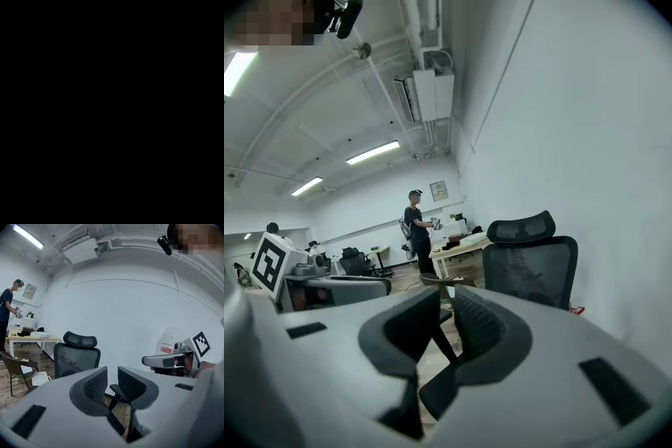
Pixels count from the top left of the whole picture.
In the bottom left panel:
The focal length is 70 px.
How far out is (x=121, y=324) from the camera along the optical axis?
96.5 centimetres

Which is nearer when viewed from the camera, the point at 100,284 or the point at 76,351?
the point at 76,351

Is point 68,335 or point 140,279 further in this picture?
point 140,279

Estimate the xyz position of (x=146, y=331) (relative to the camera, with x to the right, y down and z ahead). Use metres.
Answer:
(0.486, -0.071, 0.872)

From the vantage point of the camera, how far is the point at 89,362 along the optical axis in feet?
2.259

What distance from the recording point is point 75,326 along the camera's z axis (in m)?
1.185

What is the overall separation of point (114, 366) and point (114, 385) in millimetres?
478

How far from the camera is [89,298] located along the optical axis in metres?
1.150

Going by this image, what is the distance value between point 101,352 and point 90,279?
1611 mm

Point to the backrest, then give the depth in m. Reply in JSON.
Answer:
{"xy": [70, 363], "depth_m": 0.568}

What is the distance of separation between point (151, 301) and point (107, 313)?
28.86 inches

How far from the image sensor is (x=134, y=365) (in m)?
0.877

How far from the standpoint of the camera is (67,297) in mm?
1338

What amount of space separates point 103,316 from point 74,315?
65.1 centimetres

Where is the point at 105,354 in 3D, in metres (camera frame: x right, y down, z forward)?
(-0.105, 0.282, 0.996)

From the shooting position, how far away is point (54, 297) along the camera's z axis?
151.5 cm

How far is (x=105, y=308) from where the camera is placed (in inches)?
41.25

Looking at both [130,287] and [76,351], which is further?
[130,287]
